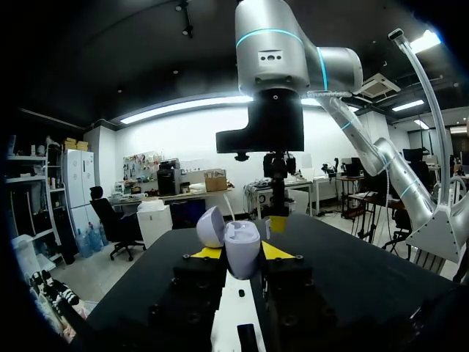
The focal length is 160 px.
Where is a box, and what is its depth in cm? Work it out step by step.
Position in the image: (215, 177)
Edges: (214, 170), (217, 191)
Apparent span = sqrt((217 - 214)^2 + (191 - 170)^2) = 21 px
Actual span: about 34.3 cm
Depth = focal length * actual span / apparent span = 160 * 34.3 / 21 = 261.3 cm
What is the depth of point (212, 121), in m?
3.078
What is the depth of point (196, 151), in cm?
304.4
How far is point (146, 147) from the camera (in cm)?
291.7
